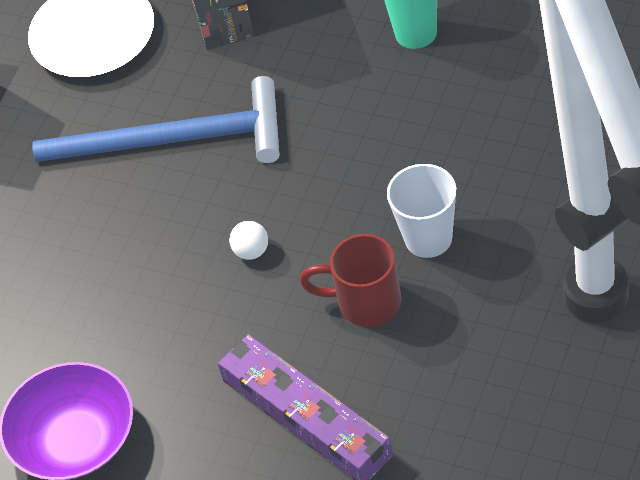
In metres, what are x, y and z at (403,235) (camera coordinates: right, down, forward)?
(0.091, -0.005, 2.211)

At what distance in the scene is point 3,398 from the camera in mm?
2193

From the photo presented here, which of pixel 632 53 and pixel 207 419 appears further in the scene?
pixel 632 53

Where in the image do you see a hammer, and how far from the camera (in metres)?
[179,131], 2.354 metres

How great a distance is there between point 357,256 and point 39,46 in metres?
0.537

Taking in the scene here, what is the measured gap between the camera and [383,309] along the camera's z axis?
2167 mm

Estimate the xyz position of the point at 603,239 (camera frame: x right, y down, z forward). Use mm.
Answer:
(287, -1, 2055)

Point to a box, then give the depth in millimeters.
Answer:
[306, 409], 2090 millimeters

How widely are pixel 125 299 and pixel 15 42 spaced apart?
1.412 ft

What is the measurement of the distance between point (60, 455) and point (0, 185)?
1.267ft

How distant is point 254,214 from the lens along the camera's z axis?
229.6cm

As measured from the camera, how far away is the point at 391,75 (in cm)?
239.1

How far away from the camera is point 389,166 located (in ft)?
7.583

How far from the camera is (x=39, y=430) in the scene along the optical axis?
215.7 cm

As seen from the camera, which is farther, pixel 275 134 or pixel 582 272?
pixel 275 134

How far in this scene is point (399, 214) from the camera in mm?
2162

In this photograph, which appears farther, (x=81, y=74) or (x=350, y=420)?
(x=81, y=74)

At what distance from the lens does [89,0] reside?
8.248 ft

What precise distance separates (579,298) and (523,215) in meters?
0.154
